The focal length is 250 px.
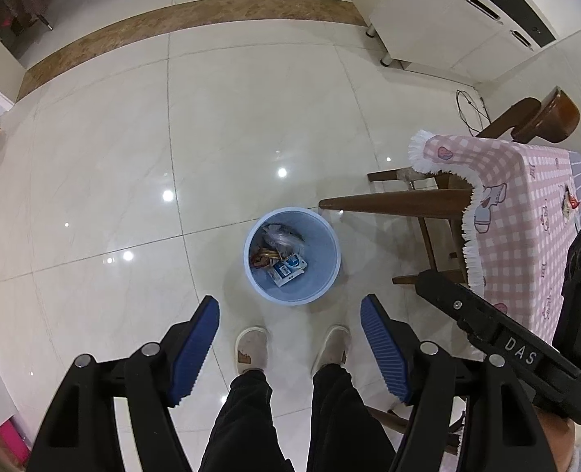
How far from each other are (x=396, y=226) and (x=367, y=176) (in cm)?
23.3

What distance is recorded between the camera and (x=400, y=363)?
3.02 inches

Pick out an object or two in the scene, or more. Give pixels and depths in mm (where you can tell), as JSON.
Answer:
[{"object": "pink checked fringed cloth", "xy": [535, 211]}, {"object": "light blue round bin", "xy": [320, 236], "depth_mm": 693}, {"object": "blue-and-white packet", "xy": [288, 269], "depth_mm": 808}, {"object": "wooden chair", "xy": [543, 116]}]

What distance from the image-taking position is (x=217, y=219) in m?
0.827

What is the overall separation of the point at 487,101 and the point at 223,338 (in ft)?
6.945

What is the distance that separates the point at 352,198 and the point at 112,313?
36.34 inches

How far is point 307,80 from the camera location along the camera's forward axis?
0.922 m

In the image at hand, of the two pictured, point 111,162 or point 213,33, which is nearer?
point 111,162

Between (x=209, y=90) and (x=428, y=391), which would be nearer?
(x=428, y=391)

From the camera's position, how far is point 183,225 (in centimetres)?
80.2

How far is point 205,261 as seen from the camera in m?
0.813

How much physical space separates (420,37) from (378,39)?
0.349m

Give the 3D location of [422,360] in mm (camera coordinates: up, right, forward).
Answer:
(-45, 48, 74)

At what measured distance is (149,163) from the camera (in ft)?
2.562

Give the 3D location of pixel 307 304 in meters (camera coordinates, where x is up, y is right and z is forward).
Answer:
(-0.245, 0.059, 0.877)

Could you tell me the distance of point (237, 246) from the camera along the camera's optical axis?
2.749 ft

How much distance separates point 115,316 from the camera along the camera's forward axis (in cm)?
73.0

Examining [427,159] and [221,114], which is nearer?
[427,159]
